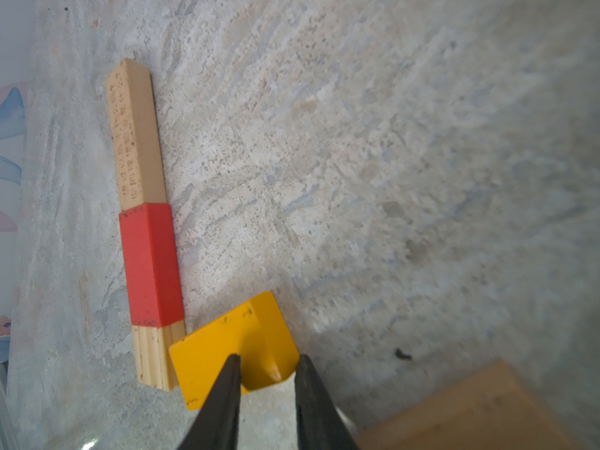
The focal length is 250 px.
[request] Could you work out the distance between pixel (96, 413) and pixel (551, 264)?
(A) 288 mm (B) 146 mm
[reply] (A)
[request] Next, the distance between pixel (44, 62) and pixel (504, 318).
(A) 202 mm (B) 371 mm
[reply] (B)
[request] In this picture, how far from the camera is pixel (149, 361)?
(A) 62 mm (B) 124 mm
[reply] (B)
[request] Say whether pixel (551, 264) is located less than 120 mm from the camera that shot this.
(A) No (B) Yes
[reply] (B)
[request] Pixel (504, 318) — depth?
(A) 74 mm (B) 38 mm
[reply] (A)
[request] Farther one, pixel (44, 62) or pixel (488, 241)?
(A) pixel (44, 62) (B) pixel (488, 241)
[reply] (A)
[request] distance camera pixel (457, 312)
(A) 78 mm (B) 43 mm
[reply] (A)
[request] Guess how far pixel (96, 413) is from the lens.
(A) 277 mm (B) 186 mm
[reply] (B)
